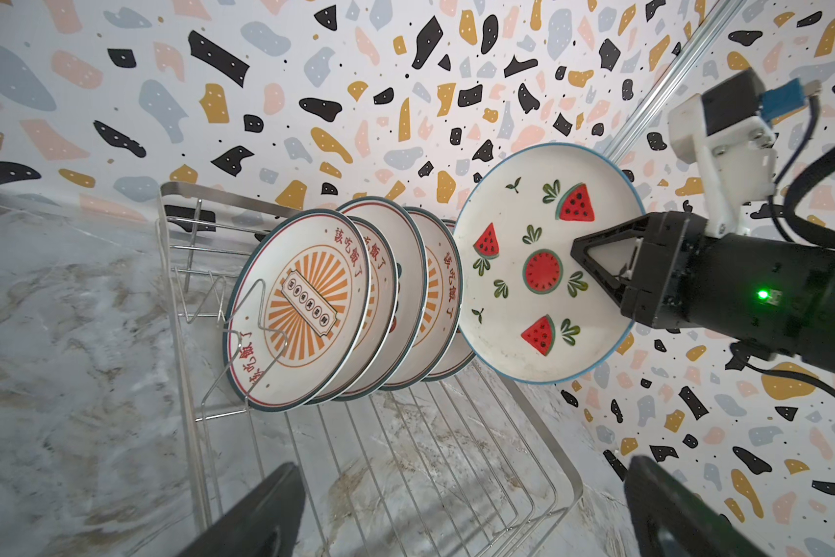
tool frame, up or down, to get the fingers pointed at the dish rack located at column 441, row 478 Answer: down
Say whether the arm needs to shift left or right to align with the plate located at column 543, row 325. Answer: right
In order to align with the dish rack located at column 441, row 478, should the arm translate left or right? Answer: left
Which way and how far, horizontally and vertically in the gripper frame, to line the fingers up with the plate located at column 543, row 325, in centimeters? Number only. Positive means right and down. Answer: (7.4, 7.9)
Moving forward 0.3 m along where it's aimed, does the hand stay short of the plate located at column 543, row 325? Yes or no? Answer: No
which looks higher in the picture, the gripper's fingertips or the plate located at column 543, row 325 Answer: The plate located at column 543, row 325
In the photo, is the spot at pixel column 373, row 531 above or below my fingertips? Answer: Below
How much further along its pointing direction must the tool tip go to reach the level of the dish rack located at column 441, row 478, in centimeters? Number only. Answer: 18.6
